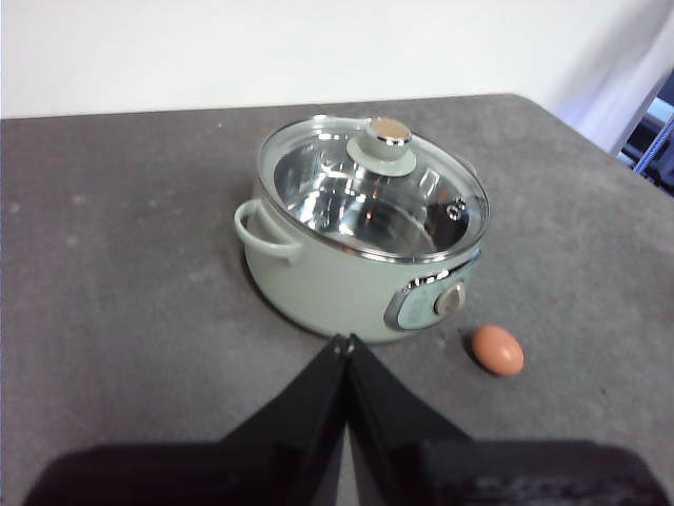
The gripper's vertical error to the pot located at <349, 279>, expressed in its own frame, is 94 millimeters down.
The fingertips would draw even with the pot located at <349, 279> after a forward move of 264 millimeters.
